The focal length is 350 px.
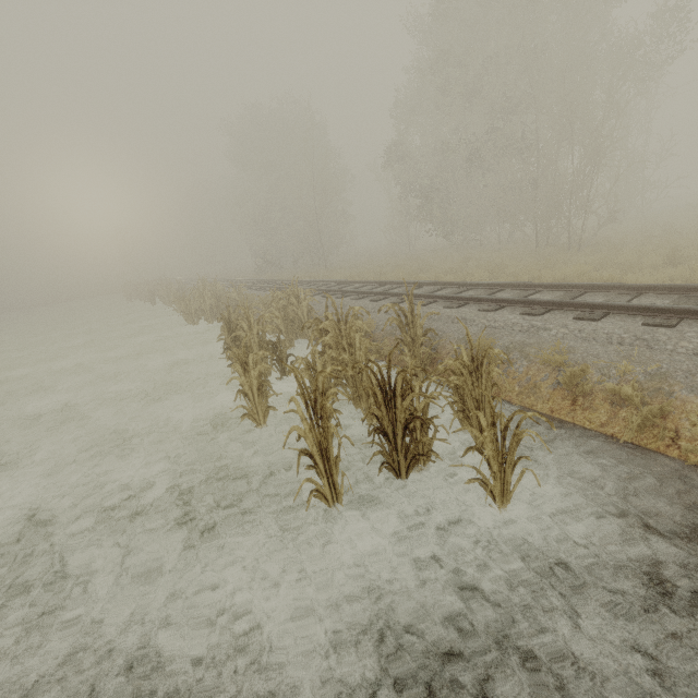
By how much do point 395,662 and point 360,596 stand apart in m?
0.58

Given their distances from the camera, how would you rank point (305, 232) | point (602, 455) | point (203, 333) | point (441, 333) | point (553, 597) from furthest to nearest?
point (305, 232) → point (203, 333) → point (441, 333) → point (602, 455) → point (553, 597)

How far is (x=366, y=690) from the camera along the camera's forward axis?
96.8 inches

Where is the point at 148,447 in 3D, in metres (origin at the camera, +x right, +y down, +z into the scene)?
(-3.63, 1.79, 6.33)

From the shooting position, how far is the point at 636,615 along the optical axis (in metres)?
2.59

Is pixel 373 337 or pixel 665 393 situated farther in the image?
pixel 373 337

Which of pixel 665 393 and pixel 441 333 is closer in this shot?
pixel 665 393

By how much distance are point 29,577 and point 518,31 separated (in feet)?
84.4

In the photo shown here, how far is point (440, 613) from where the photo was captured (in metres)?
2.85

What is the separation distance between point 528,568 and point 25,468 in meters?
8.09

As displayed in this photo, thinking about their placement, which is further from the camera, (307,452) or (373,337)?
(373,337)

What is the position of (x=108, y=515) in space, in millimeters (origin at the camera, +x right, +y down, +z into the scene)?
(-3238, 2239, 4699)

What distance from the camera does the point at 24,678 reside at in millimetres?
2887

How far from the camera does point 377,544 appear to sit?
11.7 ft

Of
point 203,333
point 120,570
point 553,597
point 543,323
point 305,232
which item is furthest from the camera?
point 305,232

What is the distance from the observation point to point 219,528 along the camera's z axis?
13.7 feet

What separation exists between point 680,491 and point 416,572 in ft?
8.99

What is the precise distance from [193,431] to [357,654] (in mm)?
5079

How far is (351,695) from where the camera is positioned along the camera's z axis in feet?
8.05

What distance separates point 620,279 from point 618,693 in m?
10.4

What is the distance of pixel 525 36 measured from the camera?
1516 cm
